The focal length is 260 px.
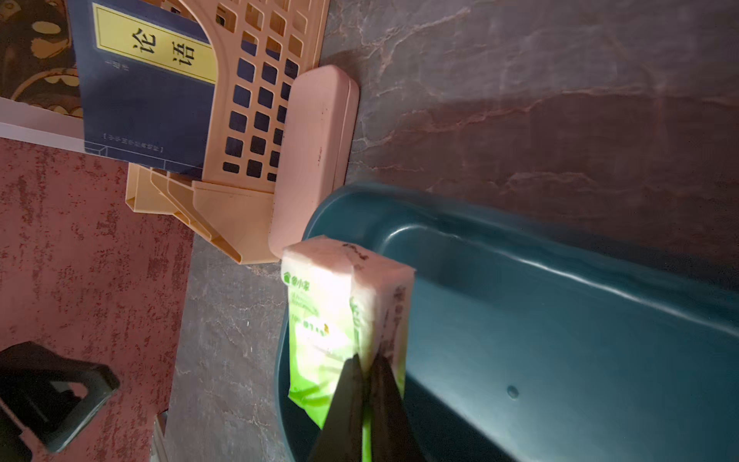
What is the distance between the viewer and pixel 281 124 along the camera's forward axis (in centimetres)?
25.5

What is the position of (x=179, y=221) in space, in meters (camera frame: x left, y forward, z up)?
(0.367, 0.512, 0.007)

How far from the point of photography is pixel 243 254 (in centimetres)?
25.0

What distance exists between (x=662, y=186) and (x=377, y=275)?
0.13 m

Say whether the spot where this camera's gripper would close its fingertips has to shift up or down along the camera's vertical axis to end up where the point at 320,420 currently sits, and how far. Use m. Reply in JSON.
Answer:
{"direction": "down", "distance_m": 0.027}

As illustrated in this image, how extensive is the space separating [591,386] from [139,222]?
622 mm

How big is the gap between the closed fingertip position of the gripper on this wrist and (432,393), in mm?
95

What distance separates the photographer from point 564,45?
136mm

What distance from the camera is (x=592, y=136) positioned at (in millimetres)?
127

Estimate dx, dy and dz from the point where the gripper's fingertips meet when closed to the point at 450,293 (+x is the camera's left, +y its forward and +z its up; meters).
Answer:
(-0.053, 0.065, 0.012)

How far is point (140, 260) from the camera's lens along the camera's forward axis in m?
0.48

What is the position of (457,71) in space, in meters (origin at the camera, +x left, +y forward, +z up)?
(-0.062, 0.173, 0.097)

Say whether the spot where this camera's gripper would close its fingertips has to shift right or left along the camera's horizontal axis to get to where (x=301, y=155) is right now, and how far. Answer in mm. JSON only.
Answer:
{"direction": "left", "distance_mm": 56}

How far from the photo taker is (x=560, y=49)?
137 mm

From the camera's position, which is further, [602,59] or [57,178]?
[57,178]

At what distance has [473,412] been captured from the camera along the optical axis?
0.490ft

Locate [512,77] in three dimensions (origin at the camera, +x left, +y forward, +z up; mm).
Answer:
(-87, 151, 81)

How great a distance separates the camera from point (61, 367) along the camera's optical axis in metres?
0.14

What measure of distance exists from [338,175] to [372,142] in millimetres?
39

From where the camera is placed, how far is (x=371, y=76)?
22.2 cm

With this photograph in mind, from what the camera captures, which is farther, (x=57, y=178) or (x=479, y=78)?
(x=57, y=178)

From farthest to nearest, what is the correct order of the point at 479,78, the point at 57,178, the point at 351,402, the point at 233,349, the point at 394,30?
the point at 57,178
the point at 233,349
the point at 394,30
the point at 479,78
the point at 351,402

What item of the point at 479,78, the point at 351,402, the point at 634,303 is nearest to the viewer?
the point at 351,402

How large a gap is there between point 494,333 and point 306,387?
10.3cm

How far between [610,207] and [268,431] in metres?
0.35

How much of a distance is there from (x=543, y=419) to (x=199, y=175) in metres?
0.32

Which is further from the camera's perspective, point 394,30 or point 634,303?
point 394,30
